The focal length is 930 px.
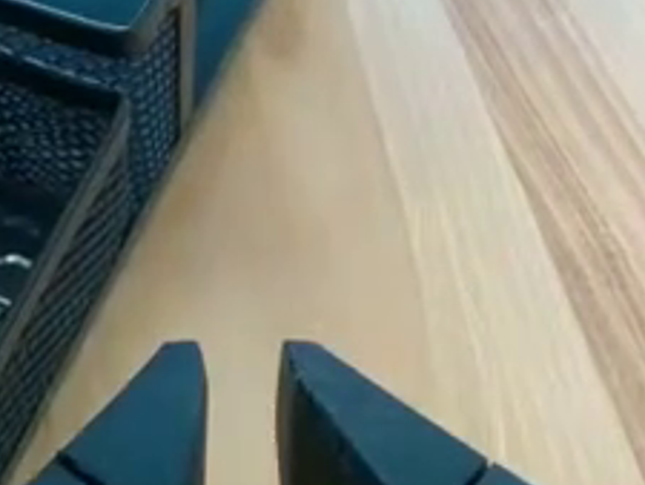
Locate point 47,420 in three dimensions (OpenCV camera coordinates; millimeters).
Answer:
(-47, 30, 152)

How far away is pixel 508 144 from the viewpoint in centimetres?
20.0

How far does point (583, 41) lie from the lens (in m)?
0.219

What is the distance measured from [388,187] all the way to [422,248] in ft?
0.048

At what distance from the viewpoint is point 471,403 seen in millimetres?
168

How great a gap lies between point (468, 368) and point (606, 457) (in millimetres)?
26

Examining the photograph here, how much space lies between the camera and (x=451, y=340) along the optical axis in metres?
0.174

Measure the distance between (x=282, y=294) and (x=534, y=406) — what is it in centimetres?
4.7

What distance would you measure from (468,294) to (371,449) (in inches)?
4.09

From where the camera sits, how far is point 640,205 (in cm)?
19.7

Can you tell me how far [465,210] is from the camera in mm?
189

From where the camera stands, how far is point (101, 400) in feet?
0.512

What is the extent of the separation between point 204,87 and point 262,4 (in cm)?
3.0

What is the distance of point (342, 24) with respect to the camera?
21.2cm

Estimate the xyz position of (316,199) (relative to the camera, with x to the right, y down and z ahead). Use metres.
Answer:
(-0.002, -0.008, 0.186)

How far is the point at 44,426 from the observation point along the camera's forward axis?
15.1 centimetres

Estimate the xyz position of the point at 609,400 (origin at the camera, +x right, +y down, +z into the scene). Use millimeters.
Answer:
(48, 27, 172)
